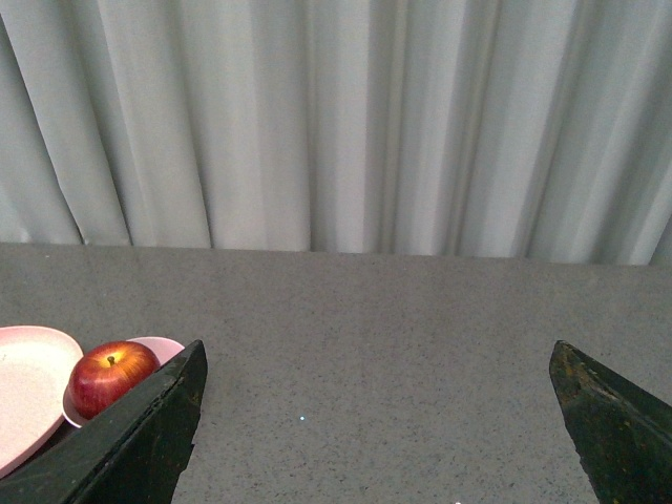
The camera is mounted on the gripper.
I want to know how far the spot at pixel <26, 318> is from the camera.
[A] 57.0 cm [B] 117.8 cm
A
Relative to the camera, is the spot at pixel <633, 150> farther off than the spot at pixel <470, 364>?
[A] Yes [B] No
A
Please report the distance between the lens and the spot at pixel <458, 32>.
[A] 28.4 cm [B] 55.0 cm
B
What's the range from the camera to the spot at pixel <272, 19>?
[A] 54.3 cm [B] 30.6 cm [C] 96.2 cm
A
